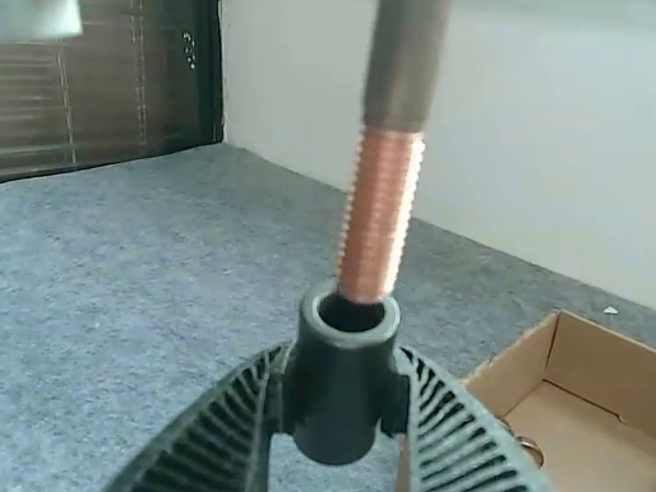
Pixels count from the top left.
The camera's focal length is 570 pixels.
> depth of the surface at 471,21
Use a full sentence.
The depth of the surface at 471,21 is 491 mm.
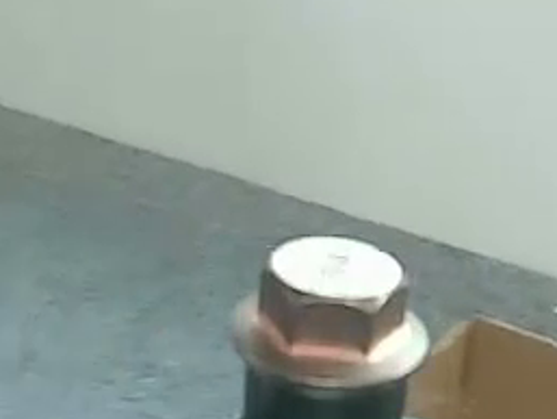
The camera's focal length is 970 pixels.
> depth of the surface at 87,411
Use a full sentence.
The depth of the surface at 87,411 is 386 mm.
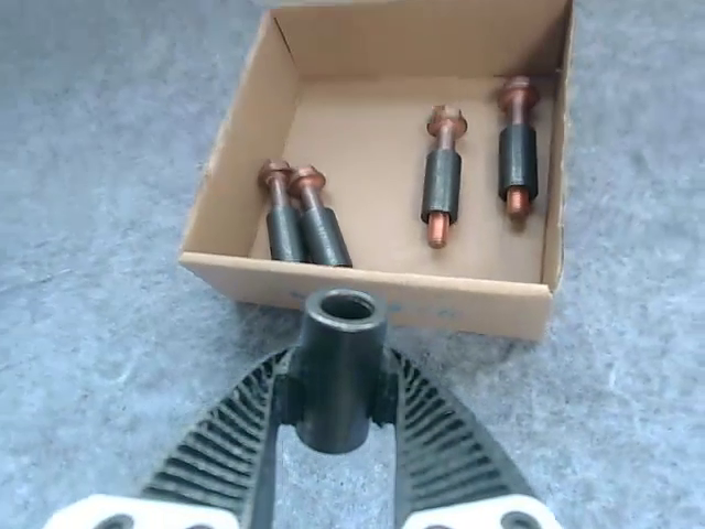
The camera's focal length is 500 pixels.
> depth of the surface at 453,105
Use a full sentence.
The depth of the surface at 453,105 is 279 mm.
